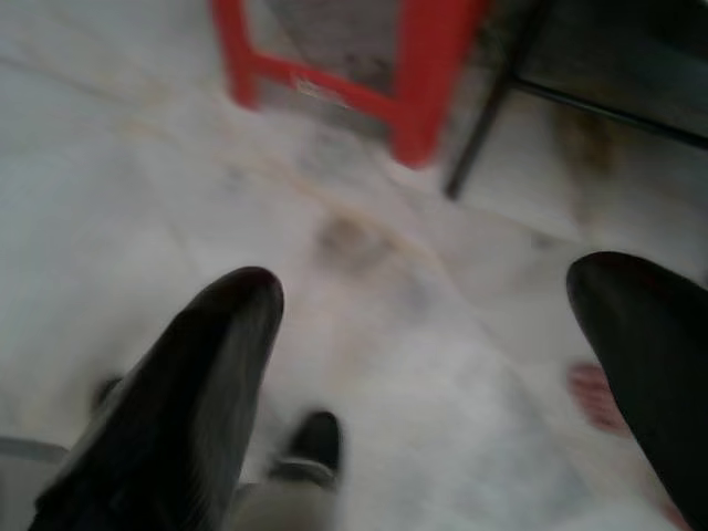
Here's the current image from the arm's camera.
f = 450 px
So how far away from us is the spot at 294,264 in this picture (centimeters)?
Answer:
Approximately 65.6 cm.
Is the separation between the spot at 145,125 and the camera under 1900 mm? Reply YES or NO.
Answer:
YES.
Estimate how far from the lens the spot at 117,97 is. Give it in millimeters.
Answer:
Approximately 792 mm.
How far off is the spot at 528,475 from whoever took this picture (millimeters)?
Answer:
That's 604 mm.
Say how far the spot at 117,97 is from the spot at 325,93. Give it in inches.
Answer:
I'd say 17.6 in.
